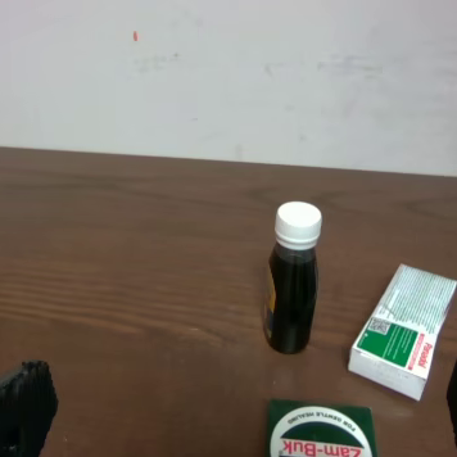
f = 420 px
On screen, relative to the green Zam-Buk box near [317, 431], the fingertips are higher.
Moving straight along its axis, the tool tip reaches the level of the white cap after 17 cm.
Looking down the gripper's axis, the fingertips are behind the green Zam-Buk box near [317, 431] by 9 cm.
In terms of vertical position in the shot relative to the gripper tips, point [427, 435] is further down.
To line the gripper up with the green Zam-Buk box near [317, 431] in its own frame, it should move 4 cm right and 13 cm down.
